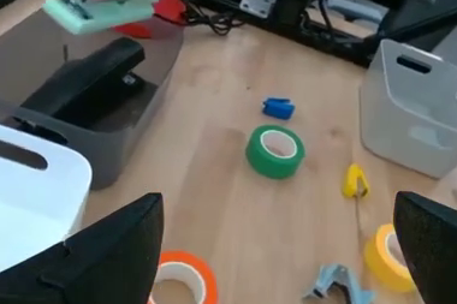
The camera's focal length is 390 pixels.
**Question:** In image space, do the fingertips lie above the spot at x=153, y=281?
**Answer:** Yes.

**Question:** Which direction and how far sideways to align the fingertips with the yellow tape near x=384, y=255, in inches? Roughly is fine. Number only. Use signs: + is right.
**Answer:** 5

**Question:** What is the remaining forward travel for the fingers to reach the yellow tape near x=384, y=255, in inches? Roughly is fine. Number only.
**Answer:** 8

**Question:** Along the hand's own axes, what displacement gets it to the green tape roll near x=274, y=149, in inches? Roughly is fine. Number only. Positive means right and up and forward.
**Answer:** (1, -4, 12)

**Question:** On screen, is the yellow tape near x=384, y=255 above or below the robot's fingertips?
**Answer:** Below.

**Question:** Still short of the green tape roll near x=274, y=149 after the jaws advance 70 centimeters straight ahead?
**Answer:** No.

